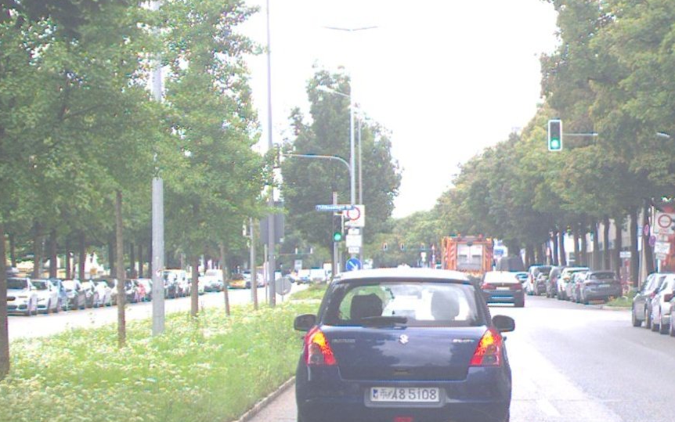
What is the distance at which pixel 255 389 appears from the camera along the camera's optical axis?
85.5 ft

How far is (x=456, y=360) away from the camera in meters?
19.9

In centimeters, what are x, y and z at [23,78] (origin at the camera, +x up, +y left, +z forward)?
(126, 303, 2608)

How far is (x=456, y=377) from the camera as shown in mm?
19851

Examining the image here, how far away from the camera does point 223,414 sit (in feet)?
71.9

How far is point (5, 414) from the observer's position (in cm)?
1889

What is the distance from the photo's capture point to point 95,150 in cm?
2585

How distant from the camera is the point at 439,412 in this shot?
1977 centimetres

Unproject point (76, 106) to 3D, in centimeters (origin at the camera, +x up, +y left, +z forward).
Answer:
(100, 252, 2607)

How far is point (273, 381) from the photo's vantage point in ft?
88.5

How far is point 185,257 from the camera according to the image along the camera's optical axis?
4213 cm
